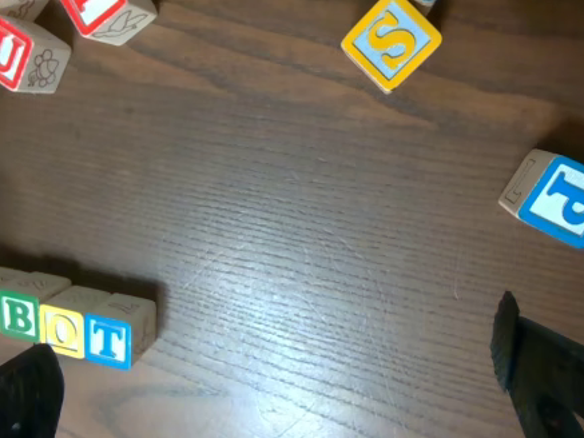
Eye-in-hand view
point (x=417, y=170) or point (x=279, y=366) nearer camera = point (x=417, y=170)
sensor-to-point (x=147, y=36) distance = 22.3 centimeters
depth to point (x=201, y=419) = 27.6 centimeters
